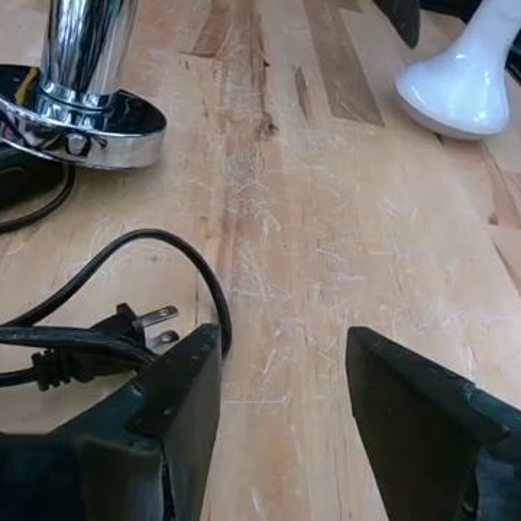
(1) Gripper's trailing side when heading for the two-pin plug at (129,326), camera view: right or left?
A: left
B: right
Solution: B: right
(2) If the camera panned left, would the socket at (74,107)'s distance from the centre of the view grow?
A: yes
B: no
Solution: B: no
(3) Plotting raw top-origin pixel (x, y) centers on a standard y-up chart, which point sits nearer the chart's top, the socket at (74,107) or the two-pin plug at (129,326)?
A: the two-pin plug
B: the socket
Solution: A: the two-pin plug
